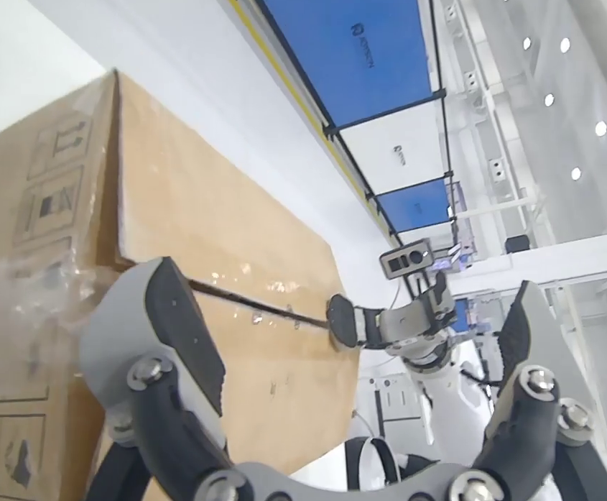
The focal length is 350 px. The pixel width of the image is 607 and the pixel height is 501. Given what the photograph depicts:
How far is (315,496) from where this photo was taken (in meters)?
0.06

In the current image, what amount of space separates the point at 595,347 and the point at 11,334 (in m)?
7.38

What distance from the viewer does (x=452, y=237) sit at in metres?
5.45

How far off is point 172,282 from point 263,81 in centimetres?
254.0

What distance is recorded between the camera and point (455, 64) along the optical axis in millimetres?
5942

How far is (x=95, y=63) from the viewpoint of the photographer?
0.39 metres

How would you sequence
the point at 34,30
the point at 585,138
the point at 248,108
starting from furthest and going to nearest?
1. the point at 585,138
2. the point at 248,108
3. the point at 34,30

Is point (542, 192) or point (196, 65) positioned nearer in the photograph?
point (196, 65)

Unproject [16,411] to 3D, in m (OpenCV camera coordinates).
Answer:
(-0.121, 0.067, 0.149)

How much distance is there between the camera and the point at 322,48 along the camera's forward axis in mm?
2533

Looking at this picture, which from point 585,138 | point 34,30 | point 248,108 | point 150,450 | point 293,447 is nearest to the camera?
point 150,450

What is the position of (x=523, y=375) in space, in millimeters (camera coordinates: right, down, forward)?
(52, 30, 73)

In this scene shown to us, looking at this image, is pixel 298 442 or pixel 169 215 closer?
pixel 169 215

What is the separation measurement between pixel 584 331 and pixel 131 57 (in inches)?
288.19

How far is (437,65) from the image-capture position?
2646mm

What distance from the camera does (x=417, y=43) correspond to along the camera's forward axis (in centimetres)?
246.1

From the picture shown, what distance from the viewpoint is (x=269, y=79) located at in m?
2.46

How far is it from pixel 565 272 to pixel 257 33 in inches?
210.36

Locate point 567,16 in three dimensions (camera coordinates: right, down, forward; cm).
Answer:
(414.5, -376.1, 485.2)

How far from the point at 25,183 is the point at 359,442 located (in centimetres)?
209.8

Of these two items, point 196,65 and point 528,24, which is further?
point 528,24

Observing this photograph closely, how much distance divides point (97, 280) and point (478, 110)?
7147mm

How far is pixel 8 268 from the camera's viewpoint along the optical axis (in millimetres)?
185
